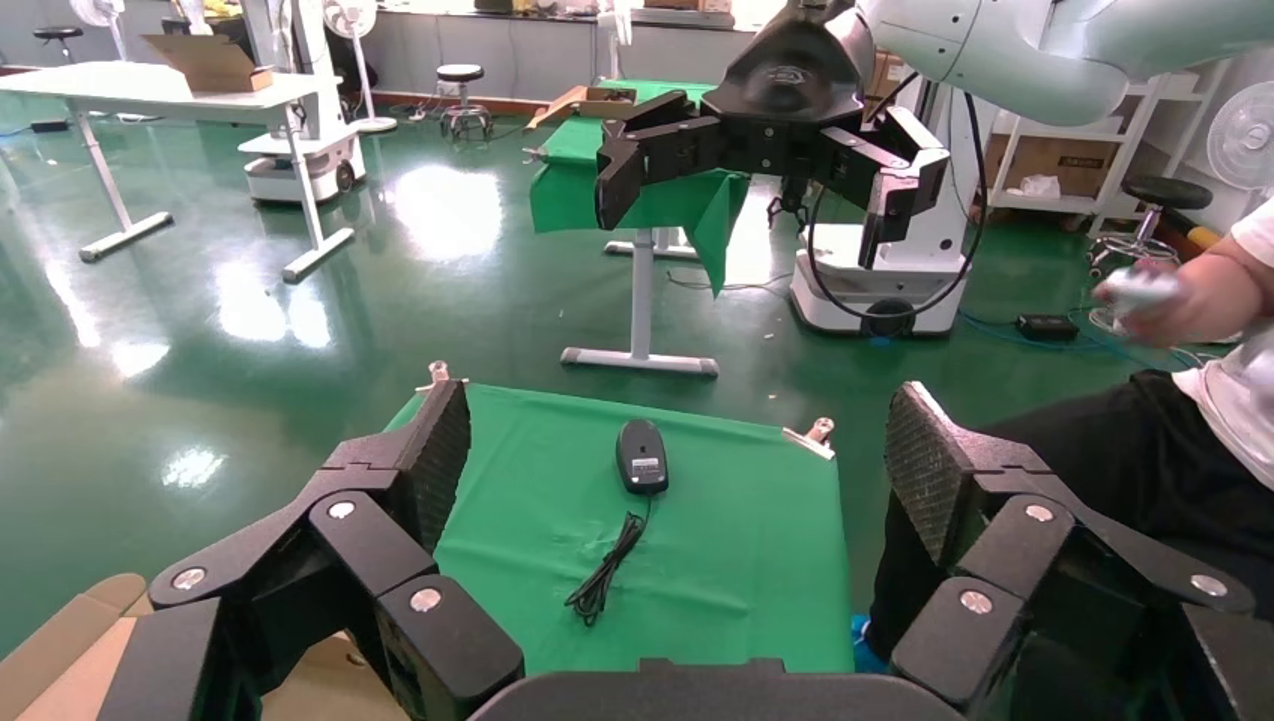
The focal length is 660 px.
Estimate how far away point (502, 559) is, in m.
0.823
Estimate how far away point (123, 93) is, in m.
3.239
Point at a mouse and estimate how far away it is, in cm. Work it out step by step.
Position in the image: (642, 455)
Edge pixels: (616, 460), (665, 455)
Size in the image = sqrt((665 - 616)^2 + (460 - 455)^2) = 49 px
Physical size: about 7.2 cm
Distance = focal length * physical size / size in the image = 660 * 7.2 / 49 = 97.0 cm
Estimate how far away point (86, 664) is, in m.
0.607
